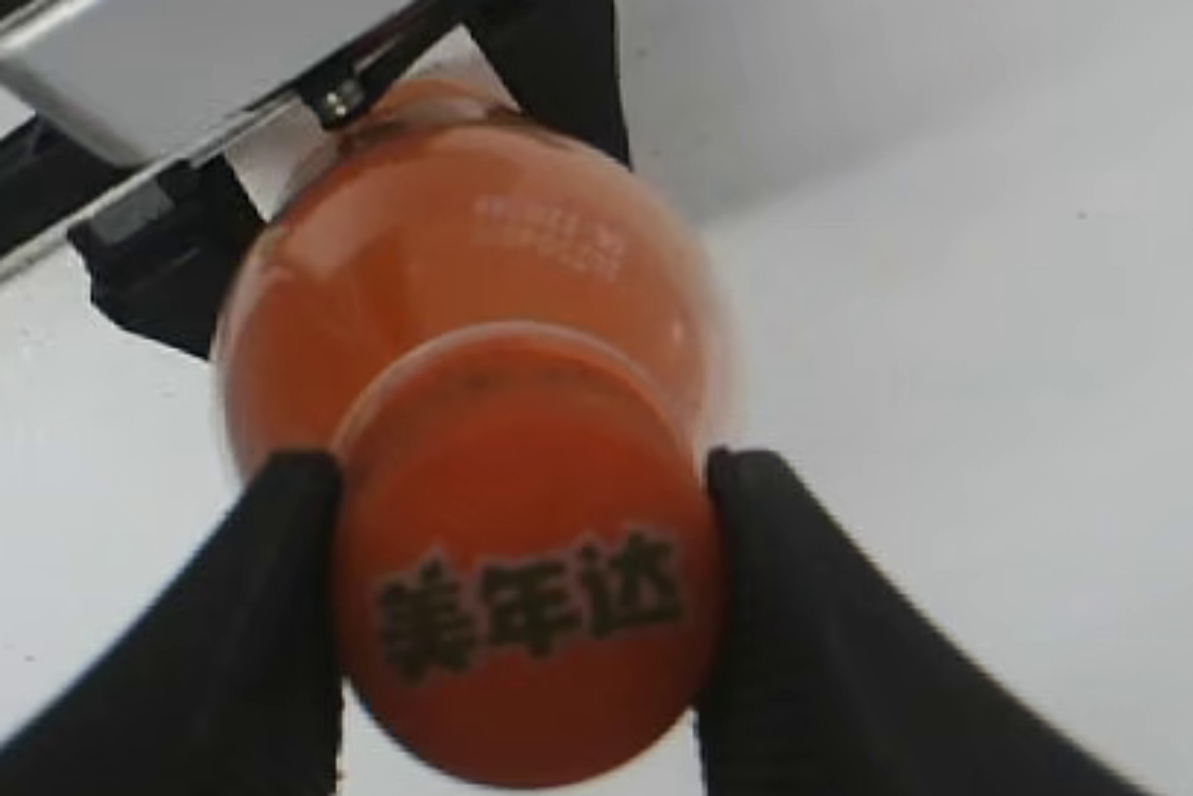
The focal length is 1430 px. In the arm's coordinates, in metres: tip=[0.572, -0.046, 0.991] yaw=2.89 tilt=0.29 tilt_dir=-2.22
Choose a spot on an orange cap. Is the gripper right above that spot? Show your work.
Orange cap: at (527, 621)
Spot straight below the gripper: (528, 559)
Gap right in the image: about -0.003 m
Gap up in the image: about 0.003 m
Image right, in the arm's axes = (cos(yaw), sin(yaw)) = (cos(2.89), sin(2.89)) = (-0.969, 0.249)
Image up, in the arm's axes = (-sin(yaw), cos(yaw)) = (-0.249, -0.969)
Move = gap right * image right + gap up * image up = -0.003 * (-0.969, 0.249) + 0.003 * (-0.249, -0.969) = (0.002, -0.004) m
New position = tip + move = (0.572, -0.046) + (0.002, -0.004) = (0.574, -0.050) m
Distance to move = sqrt(0.002^2 + (-0.004)^2) = 0.004 m
Lined up (within 0.02 m)? 0.004 < 0.02, so yes
